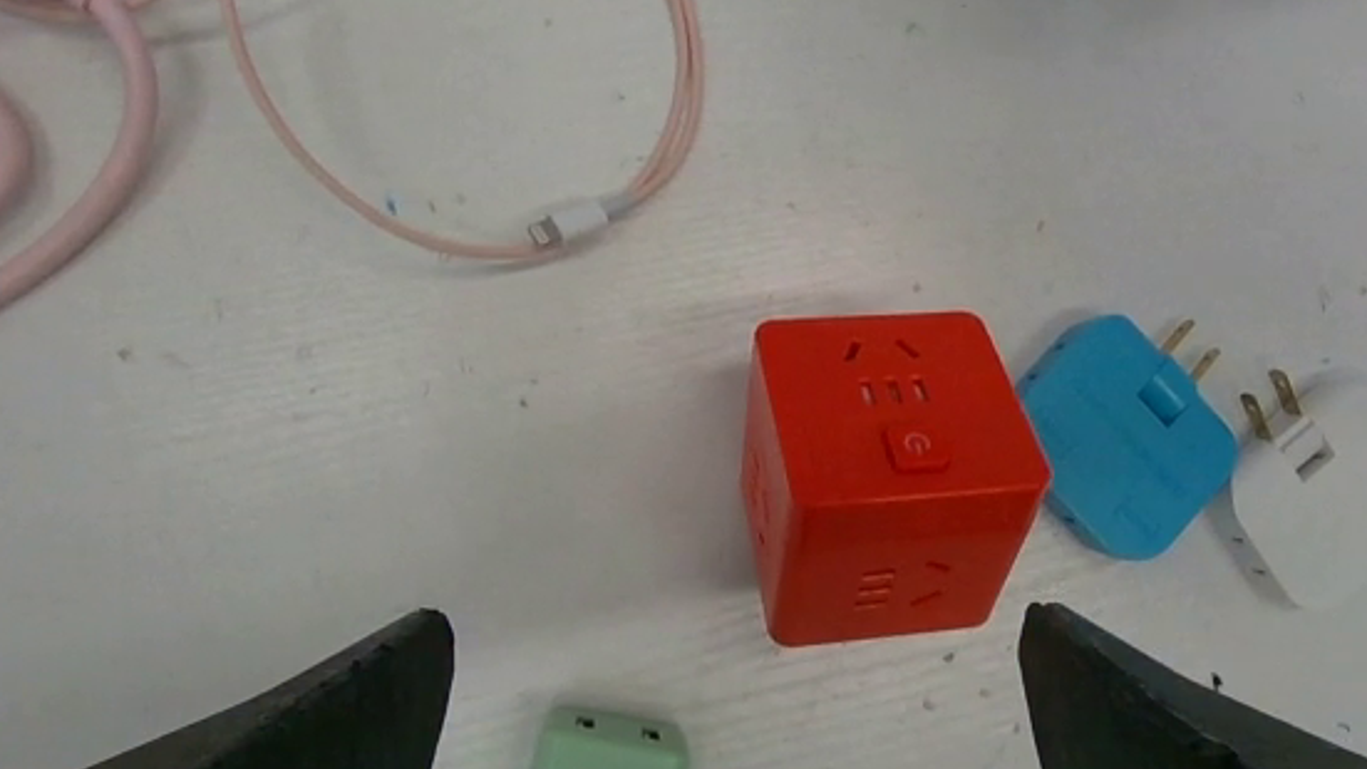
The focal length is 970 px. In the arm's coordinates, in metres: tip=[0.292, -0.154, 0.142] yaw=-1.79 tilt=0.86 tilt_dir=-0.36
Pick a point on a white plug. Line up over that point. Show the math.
White plug: pixel (1331, 492)
Spot straight below the gripper: (684, 548)
Offset right in the image ≈ 0.202 m
Offset up in the image ≈ 0.016 m
Image right, in the arm's axes = (cos(yaw), sin(yaw)) = (cos(-1.79), sin(-1.79)) = (-0.217, -0.976)
Image up, in the arm's axes = (-sin(yaw), cos(yaw)) = (0.976, -0.217)
Move = offset right · image right + offset up · image up = 0.202 · (-0.217, -0.976) + 0.016 · (0.976, -0.217) = (-0.028, -0.201) m
Goal = tip + move = (0.292, -0.154) + (-0.028, -0.201) = (0.264, -0.355) m
Distance to move = √((-0.028)² + (-0.201)²) = 0.203 m
Lined up before the move (within 0.02 m)? 0.203 ≥ 0.02, so no
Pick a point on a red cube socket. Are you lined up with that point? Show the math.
Red cube socket: pixel (894, 467)
Spot straight below the gripper: (684, 548)
Offset right in the image ≈ 0.040 m
Offset up in the image ≈ 0.023 m
Image right, in the arm's axes = (cos(yaw), sin(yaw)) = (cos(-1.79), sin(-1.79)) = (-0.217, -0.976)
Image up, in the arm's axes = (-sin(yaw), cos(yaw)) = (0.976, -0.217)
Move = offset right · image right + offset up · image up = 0.040 · (-0.217, -0.976) + 0.023 · (0.976, -0.217) = (0.014, -0.044) m
Goal = tip + move = (0.292, -0.154) + (0.014, -0.044) = (0.306, -0.198) m
Distance to move = √(0.014² + (-0.044)²) = 0.046 m
Lined up (within 0.02 m)? 0.046 ≥ 0.02, so no
